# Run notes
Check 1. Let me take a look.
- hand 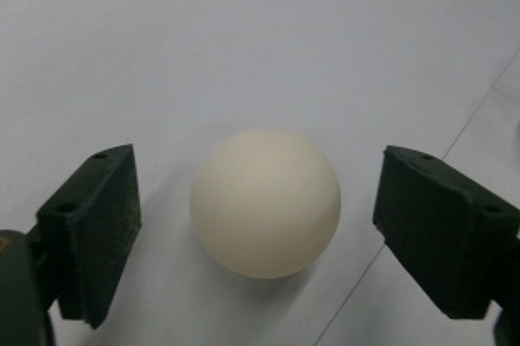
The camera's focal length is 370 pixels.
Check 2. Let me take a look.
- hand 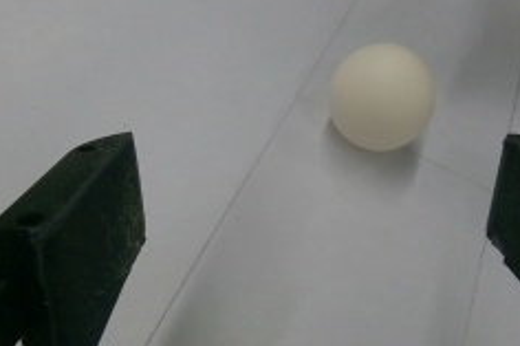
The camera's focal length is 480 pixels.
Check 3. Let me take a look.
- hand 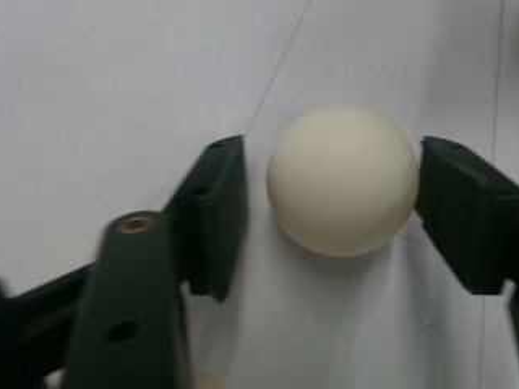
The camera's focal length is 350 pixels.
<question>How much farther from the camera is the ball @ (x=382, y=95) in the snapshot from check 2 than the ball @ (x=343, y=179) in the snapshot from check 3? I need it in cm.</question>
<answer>8.6 centimeters</answer>
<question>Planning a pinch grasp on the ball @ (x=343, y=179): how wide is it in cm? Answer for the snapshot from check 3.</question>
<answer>3.5 centimeters</answer>
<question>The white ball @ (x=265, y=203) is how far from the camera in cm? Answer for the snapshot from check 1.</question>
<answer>8.2 centimeters</answer>
